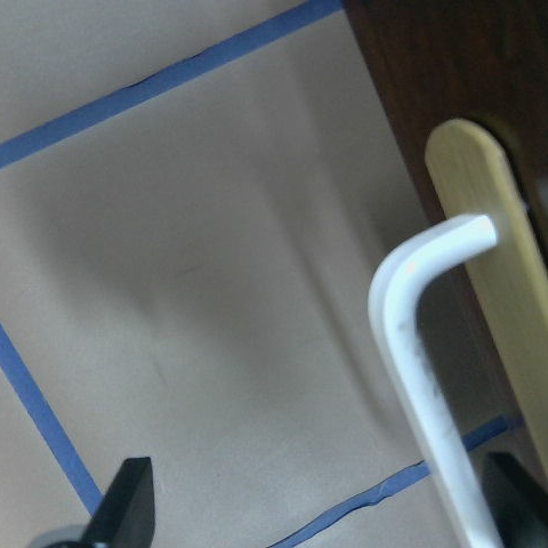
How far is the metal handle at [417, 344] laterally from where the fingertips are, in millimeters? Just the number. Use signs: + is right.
21
